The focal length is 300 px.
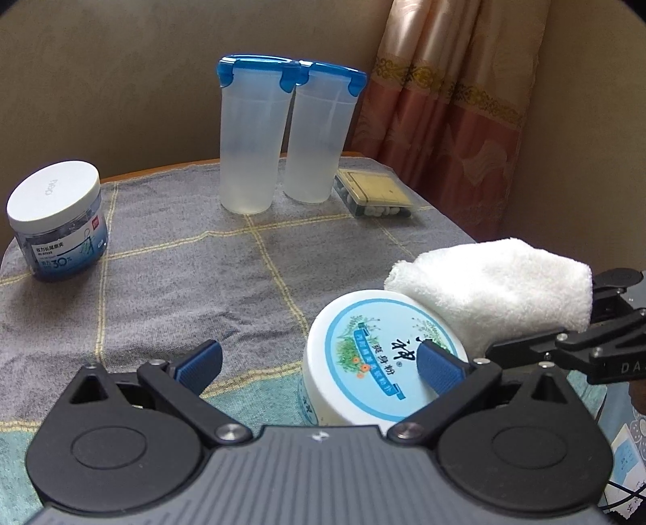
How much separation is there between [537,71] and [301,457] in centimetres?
123.0

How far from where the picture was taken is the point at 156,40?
0.367m

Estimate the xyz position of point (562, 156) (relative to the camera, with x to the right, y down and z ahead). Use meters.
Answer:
(0.836, -0.399, 0.721)

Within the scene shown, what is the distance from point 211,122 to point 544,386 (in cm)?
66.4

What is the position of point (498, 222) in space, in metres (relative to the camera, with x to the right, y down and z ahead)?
(0.675, -0.189, 0.983)

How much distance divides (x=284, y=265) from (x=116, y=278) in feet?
0.509

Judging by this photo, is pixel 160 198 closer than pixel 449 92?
Yes

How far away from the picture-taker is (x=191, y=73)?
454 millimetres

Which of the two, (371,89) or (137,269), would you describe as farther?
(371,89)

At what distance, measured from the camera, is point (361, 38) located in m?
0.565

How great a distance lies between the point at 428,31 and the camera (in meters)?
0.467

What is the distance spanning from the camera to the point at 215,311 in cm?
21.5

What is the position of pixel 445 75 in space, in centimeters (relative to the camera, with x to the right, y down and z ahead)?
(31.1, -48.4, 57.6)

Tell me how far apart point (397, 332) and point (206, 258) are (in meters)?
0.180

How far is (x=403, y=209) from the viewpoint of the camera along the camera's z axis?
385 millimetres

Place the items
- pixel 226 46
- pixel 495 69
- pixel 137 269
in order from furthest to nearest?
pixel 495 69, pixel 226 46, pixel 137 269

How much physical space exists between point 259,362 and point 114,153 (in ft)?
1.808

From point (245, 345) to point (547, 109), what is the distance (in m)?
1.161

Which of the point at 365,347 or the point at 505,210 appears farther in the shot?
the point at 505,210

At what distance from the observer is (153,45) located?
1.217ft

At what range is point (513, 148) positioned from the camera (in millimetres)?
813

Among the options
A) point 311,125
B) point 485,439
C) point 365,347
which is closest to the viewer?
point 485,439

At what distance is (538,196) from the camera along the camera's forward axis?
845 millimetres
